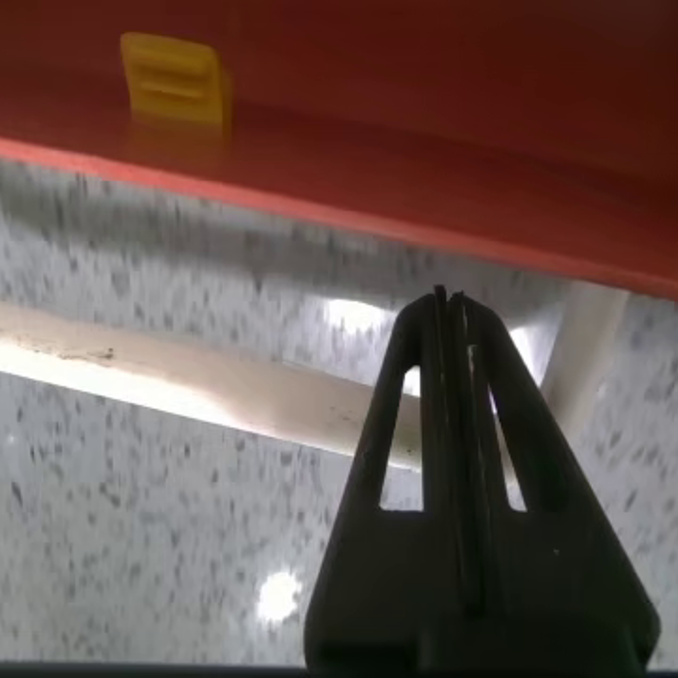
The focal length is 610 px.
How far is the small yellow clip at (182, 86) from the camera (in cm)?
11.0
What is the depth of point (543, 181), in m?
0.121
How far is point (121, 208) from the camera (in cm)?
14.8
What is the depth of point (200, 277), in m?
0.153
